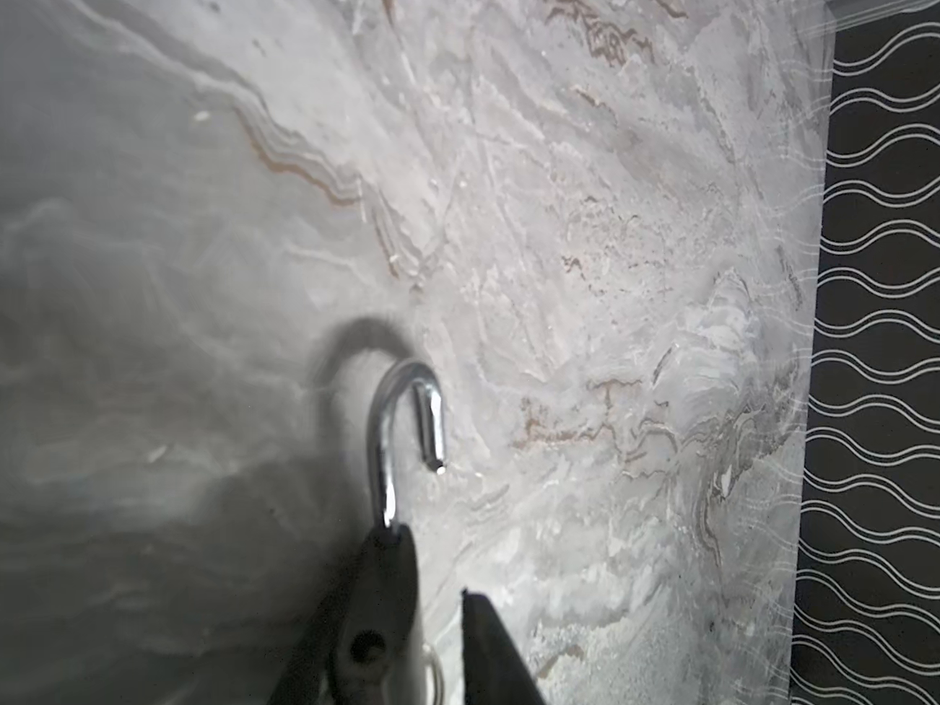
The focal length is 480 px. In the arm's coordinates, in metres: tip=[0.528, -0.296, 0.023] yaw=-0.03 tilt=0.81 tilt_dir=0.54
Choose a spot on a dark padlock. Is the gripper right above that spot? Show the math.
Dark padlock: at (383, 653)
Going straight down, the gripper lands at: (364, 599)
Offset right in the picture: about -0.014 m, after correcting for the viewing angle (in raw pixels, the point is right of the landing spot)
Offset up in the picture: about 0.008 m, after correcting for the viewing angle (in raw pixels, the point is below the landing spot)
Picture right, in the arm's axes = (cos(yaw), sin(yaw)) = (cos(-0.03), sin(-0.03)) = (1.000, -0.030)
Picture up, in the arm's axes = (-sin(yaw), cos(yaw)) = (0.030, 1.000)
Move = offset right * picture right + offset up * picture up = -0.014 * (1.000, -0.030) + 0.008 * (0.030, 1.000) = (-0.014, 0.008) m
New position = tip + move = (0.528, -0.296) + (-0.014, 0.008) = (0.514, -0.288) m
Length of the move = sqrt((-0.014)^2 + 0.008^2) = 0.016 m
Lined up (within 0.02 m)? 0.016 < 0.02, so yes
